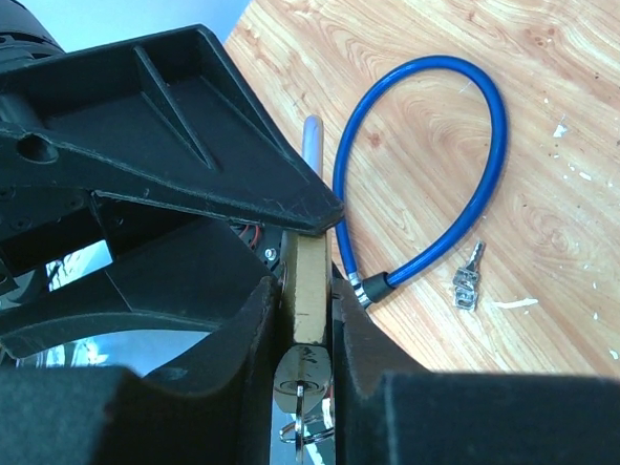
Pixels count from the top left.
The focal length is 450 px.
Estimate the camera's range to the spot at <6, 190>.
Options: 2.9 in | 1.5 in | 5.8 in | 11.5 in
5.8 in
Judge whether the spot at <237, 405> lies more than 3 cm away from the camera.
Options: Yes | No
Yes
